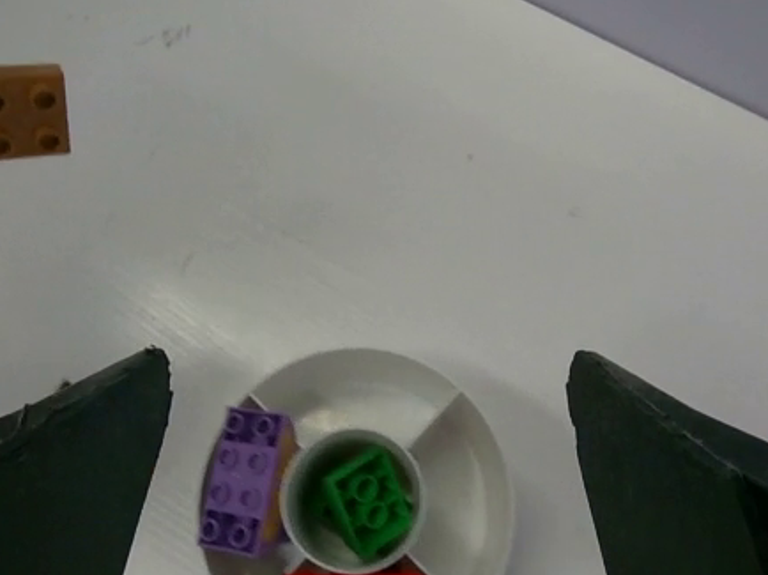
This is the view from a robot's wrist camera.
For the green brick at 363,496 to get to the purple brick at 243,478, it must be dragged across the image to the left.
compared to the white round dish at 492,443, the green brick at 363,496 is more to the left in this shot.
